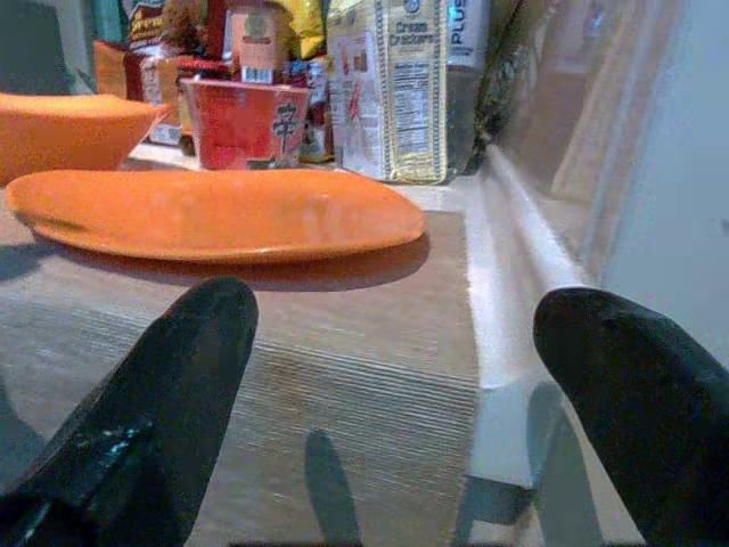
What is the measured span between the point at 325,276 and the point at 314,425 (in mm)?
68

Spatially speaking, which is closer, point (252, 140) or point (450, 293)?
point (450, 293)

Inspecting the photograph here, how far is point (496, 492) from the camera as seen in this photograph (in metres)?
0.146

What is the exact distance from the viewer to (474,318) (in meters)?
0.172

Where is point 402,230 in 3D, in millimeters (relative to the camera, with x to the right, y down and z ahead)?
(18, -18, 222)

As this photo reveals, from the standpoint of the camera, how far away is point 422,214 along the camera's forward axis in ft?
0.862

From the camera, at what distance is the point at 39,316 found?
16.5 cm

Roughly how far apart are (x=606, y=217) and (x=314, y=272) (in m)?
0.118

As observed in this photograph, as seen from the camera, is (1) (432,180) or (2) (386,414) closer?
(2) (386,414)

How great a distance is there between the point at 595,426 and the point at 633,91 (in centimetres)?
8.2

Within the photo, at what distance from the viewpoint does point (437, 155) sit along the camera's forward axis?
18.39 inches

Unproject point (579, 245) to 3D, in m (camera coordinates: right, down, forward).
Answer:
(0.065, -0.007, 0.139)

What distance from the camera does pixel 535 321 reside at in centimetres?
10.3

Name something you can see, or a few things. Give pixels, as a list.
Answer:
- plate (216, 210)

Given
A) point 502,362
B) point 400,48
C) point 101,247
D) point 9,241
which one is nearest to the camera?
point 502,362

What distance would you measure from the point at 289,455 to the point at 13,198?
7.09 inches

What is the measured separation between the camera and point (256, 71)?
1.501 ft

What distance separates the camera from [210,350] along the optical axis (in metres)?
0.074
